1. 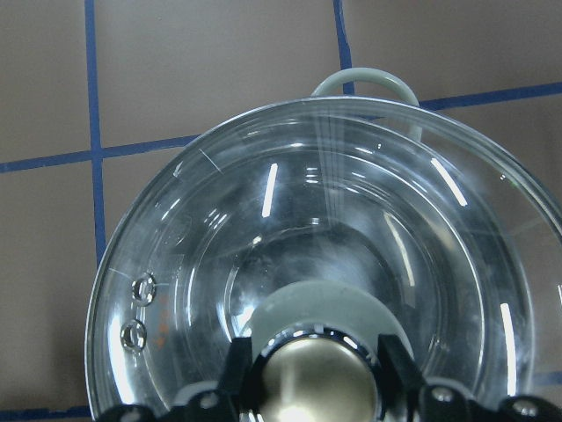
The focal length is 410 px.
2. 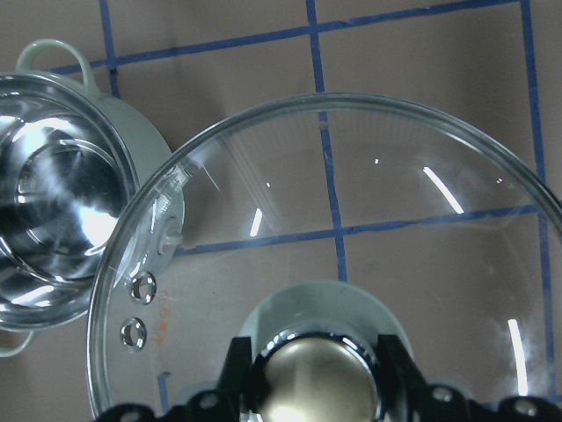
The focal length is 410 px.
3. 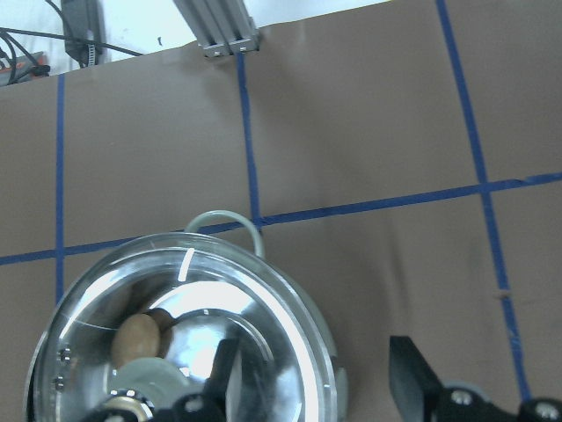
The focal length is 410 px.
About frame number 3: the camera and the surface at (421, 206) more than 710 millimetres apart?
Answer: No.
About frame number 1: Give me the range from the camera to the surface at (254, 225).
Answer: ~272 millimetres.
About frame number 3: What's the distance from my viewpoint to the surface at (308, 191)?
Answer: ~445 millimetres.
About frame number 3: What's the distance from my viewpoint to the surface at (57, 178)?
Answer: ~505 millimetres.
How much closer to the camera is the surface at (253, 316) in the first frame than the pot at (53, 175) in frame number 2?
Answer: 290 millimetres.
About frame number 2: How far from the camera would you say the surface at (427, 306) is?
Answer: ~474 millimetres.
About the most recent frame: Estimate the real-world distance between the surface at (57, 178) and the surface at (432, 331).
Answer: ~466 millimetres.
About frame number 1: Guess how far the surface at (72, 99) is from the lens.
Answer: ~399 millimetres.
